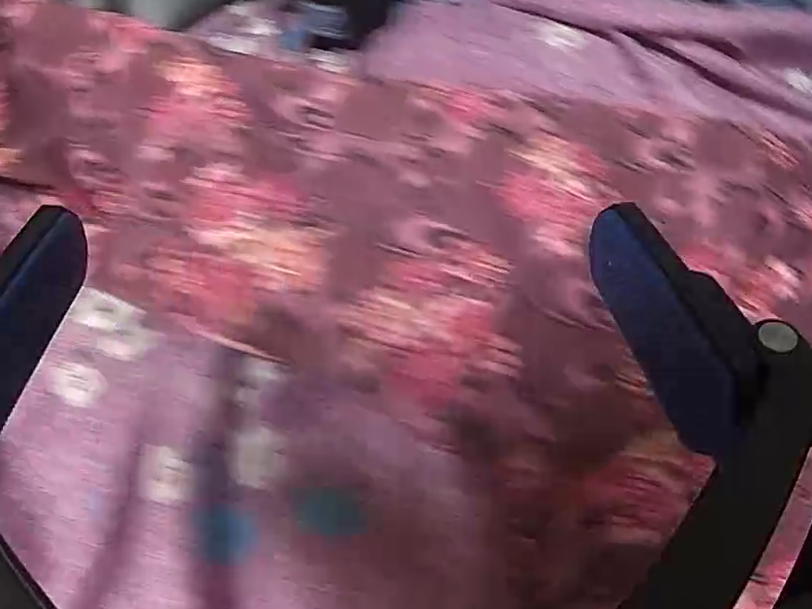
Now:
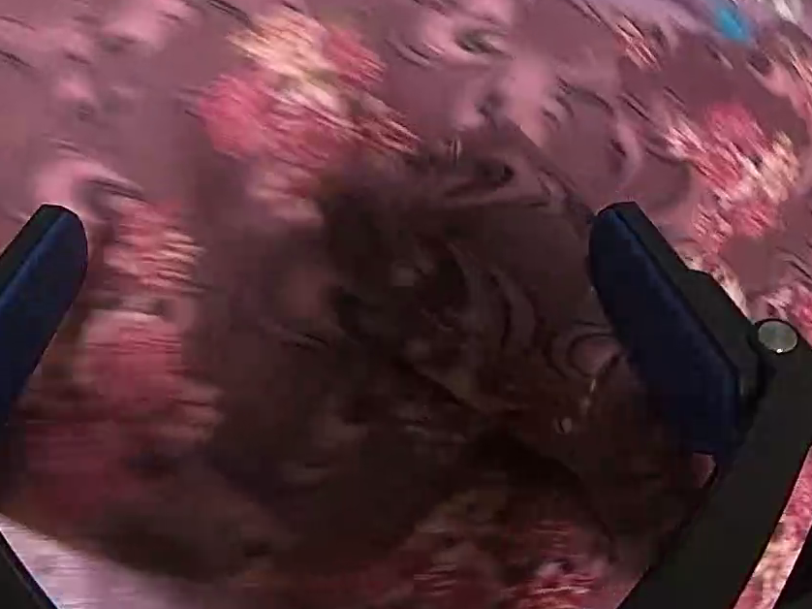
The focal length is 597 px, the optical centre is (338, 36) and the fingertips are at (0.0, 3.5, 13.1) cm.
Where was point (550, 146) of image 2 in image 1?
[718, 220]
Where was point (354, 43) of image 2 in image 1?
[592, 154]
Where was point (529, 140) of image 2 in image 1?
[703, 217]
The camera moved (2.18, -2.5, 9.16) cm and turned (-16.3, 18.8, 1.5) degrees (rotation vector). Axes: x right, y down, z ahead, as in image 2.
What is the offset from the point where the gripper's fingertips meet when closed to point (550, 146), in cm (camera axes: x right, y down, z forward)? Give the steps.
In image 1: (718, 220)
Lens distortion: too large to triangulate
Depth ≈ 15.9 cm
Right of the camera ≈ 6.0 cm
Down from the camera ≈ 3.1 cm
Offset = (right, down, depth) - fingertips = (6.0, 3.1, 15.9) - (0.0, 3.5, 13.1) = (6.0, -0.4, 2.8) cm
Would the fingertips close on that exact spot? no
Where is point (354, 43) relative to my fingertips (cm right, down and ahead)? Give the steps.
In image 1: (592, 154)
Lens distortion: too large to triangulate
Depth ≈ 17.1 cm
Right of the camera = (x - centre x) * depth / focal length = (354 - 338) * 17.1 / 597 = 0.5 cm
Down from the camera = (y - centre y) * depth / focal length = (43 - 36) * 17.1 / 597 = 0.2 cm
Offset = (right, down, depth) - fingertips = (0.5, 0.2, 17.1) - (0.0, 3.5, 13.1) = (0.5, -3.3, 4.0) cm
Would the fingertips close on that exact spot? no
